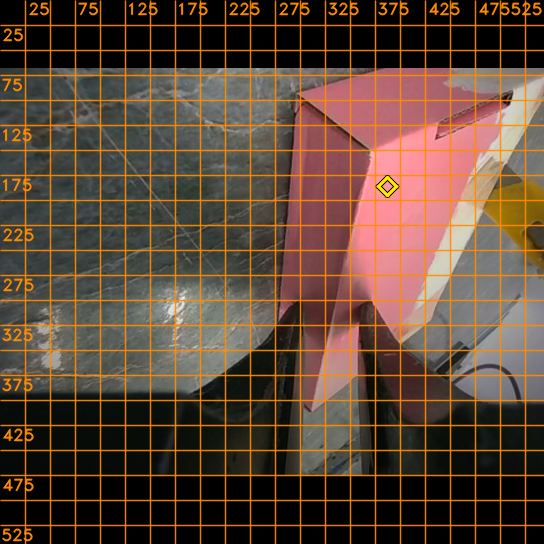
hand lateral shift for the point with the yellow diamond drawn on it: right by 14 millimeters
